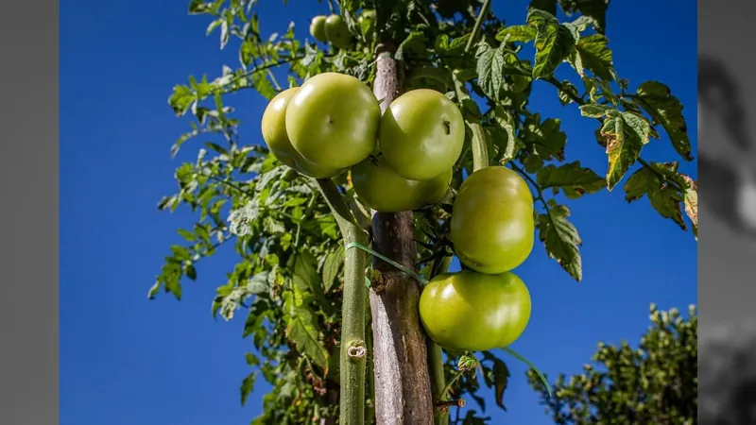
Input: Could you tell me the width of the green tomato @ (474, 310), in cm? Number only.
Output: 7.0
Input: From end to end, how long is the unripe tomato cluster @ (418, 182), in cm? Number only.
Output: 20.2
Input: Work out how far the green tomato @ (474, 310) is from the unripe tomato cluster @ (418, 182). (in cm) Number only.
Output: 9.2
